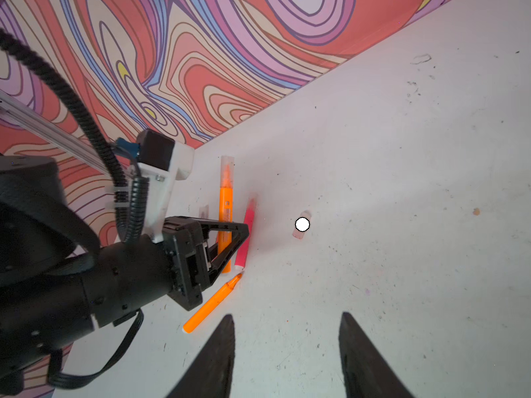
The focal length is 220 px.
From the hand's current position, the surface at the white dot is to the right.
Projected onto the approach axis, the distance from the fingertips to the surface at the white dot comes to 222 mm.
